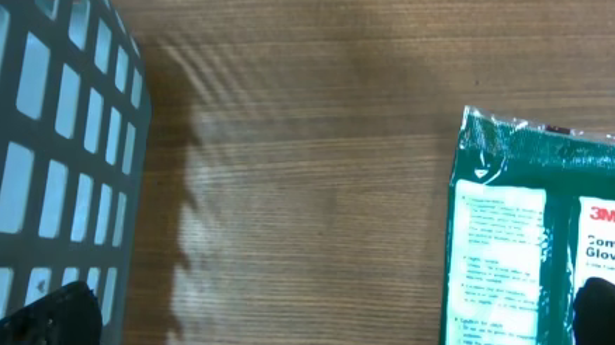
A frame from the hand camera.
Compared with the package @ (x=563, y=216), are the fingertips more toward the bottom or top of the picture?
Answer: bottom
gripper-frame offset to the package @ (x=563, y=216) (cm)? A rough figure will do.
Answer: 13 centimetres right, 8 centimetres down, 15 centimetres forward
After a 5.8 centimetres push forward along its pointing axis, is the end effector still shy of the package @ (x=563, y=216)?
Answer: yes
